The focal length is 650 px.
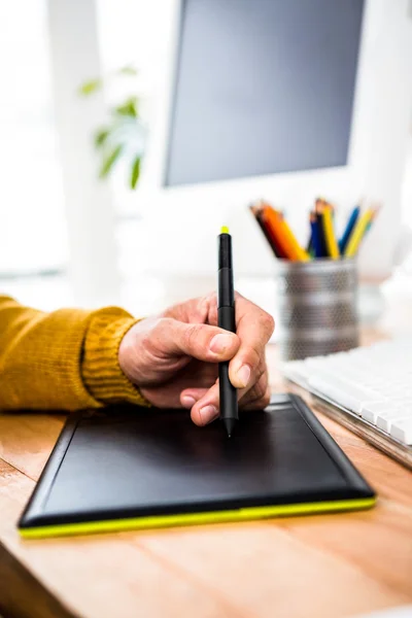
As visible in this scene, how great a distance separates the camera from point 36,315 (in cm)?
67

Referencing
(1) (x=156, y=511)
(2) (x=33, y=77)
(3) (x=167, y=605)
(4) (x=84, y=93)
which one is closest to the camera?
(3) (x=167, y=605)

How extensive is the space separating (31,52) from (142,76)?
0.33m

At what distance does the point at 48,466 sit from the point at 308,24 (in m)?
0.64

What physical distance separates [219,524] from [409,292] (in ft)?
2.90

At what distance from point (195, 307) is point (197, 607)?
36 centimetres

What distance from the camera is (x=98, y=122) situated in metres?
1.70

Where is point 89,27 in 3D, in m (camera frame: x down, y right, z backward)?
(-0.72, -0.30, -1.66)

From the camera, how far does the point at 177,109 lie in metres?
1.01

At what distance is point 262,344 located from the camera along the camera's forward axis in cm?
48

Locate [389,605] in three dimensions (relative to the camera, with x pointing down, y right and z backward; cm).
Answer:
(11, 7, -25)

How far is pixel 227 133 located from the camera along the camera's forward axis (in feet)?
3.00

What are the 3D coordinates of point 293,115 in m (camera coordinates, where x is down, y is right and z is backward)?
(-0.24, 0.11, -0.83)

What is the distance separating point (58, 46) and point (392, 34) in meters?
1.12

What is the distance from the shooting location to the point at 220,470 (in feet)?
1.22

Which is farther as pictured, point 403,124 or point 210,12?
point 210,12

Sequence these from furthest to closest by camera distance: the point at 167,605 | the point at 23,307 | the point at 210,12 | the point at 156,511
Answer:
1. the point at 210,12
2. the point at 23,307
3. the point at 156,511
4. the point at 167,605

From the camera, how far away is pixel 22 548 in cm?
31

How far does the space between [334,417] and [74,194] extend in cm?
132

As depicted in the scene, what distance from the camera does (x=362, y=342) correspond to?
2.58 ft

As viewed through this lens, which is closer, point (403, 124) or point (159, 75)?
point (403, 124)

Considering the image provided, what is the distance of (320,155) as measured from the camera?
2.65 feet

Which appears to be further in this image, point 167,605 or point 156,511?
point 156,511
